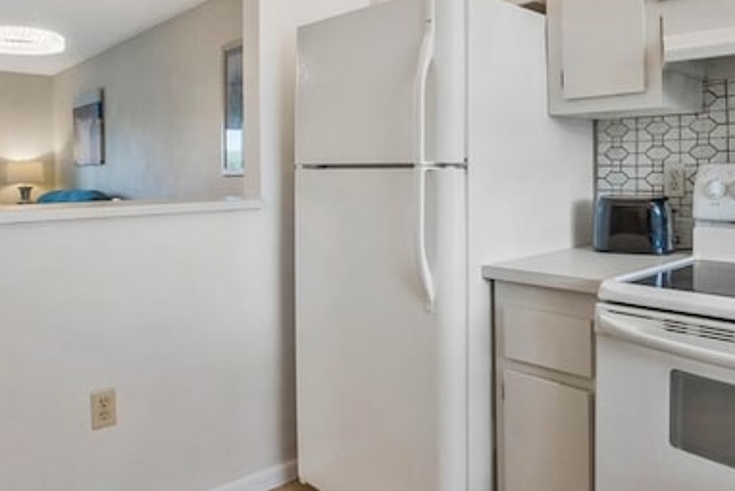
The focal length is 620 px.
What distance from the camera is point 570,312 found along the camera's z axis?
1509mm

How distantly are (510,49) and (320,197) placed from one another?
2.43 ft

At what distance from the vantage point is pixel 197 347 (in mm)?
2168

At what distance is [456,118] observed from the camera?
1.58 metres

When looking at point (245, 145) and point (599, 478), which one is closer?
point (599, 478)

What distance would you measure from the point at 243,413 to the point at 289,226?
2.21 ft

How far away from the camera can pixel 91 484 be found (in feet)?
6.51

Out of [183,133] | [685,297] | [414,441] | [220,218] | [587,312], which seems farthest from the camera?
[183,133]

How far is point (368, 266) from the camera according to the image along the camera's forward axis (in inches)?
72.2

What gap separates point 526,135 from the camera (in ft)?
5.86

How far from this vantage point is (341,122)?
189 cm

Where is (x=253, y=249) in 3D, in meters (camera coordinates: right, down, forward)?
(-0.40, 0.01, 2.27)

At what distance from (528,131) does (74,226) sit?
4.41 feet

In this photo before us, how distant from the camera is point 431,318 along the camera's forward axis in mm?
1651

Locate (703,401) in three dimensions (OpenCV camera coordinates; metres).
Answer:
(0.67, 0.31, 1.20)

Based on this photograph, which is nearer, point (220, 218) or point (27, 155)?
point (220, 218)

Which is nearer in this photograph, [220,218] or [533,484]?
[533,484]

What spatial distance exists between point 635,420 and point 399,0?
121cm

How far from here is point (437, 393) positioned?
166 centimetres

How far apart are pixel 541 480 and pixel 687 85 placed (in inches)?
46.4

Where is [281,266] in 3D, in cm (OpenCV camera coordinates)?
(-31, 7, 235)

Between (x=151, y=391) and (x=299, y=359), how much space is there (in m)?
0.46

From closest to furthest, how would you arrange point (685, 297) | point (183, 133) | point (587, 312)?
point (685, 297)
point (587, 312)
point (183, 133)
